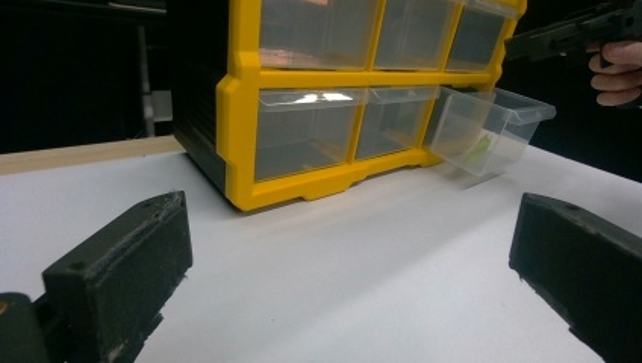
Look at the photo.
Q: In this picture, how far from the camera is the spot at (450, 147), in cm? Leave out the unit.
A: 39.2
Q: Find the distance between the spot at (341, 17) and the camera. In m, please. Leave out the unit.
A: 0.262
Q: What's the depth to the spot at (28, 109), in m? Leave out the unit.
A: 0.997
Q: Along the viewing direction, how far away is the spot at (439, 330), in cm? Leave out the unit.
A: 21.0
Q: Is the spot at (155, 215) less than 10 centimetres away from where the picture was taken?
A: Yes
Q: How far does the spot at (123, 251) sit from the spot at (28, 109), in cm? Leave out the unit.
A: 128.9
